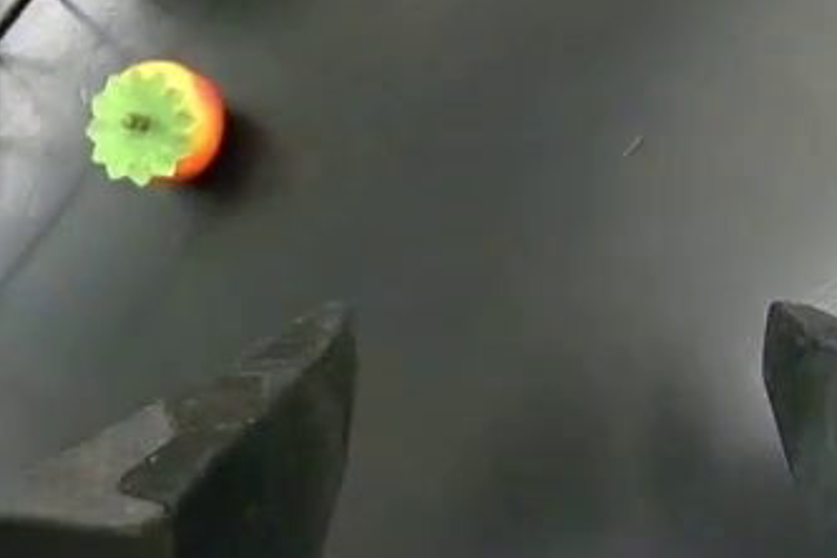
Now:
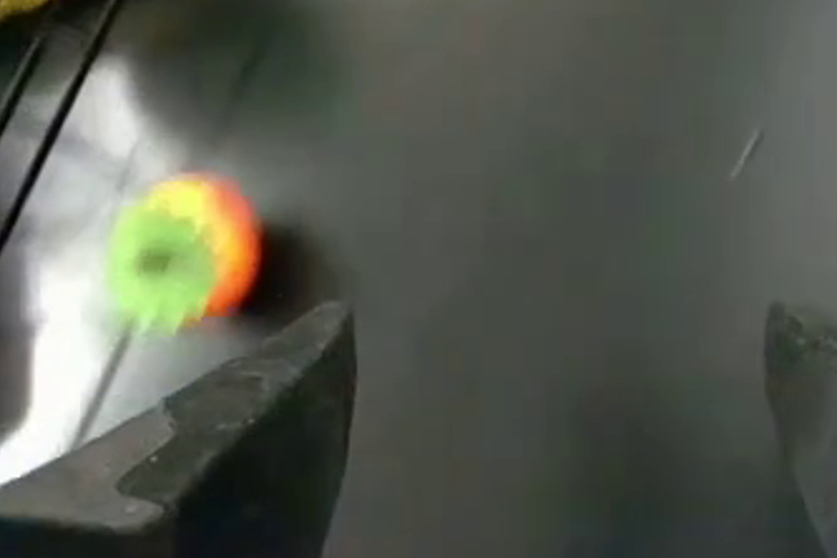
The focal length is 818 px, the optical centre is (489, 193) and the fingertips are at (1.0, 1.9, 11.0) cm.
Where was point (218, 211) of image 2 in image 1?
[197, 95]
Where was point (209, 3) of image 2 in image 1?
out of view
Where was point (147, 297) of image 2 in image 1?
[121, 152]
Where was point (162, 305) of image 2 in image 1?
[133, 162]
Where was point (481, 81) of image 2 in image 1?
[440, 32]
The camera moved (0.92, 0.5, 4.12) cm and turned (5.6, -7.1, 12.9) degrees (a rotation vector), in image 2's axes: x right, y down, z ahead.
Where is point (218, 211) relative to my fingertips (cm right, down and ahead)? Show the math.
Match in image 1: (197, 95)
Lens distortion: small
Without the rotation = (197, 95) rotated by (-5.6, 7.1, -12.9) degrees = (302, 231)
Parallax in x = 302 − 218 = 84 px
Pixels from centre = 302 − 489 = -187 px
Depth = (focal length × move right − pixels from centre × move ahead) ÷ parallax = (818 × 0.92 − (-187) × 4.12) ÷ 84 = (752.56 − (-770.44)) ÷ 84 = 1523 ÷ 84 = 18.1 cm
Right of the camera = (x − centre x) × depth ÷ focal length = (218 − 489) × 18.1 ÷ 818 = -6.0 cm
Down from the camera = (y − centre y) × depth ÷ focal length = (211 − 193) × 18.1 ÷ 818 = 0.4 cm
Offset = (right, down, depth) − fingertips = (-6.0, 0.4, 18.1) − (1.0, 1.9, 11.0) = (-7.0, -1.5, 7.1) cm
Between the fingers? no
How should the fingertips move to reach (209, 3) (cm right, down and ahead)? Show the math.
Match in image 1: out of view, so can't triangulate
Estimated depth ≈ 23.1 cm
Right of the camera = (x − centre x) × depth ÷ focal length = (209 − 489) × 23.1 ÷ 818 = -7.9 cm
Down from the camera = (y − centre y) × depth ÷ focal length = (3 − 193) × 23.1 ÷ 818 = -5.4 cm
Offset = (right, down, depth) − fingertips = (-7.9, -5.4, 23.1) − (1.0, 1.9, 11.0) = (-8.9, -7.3, 12.1) cm
Between the fingers? no
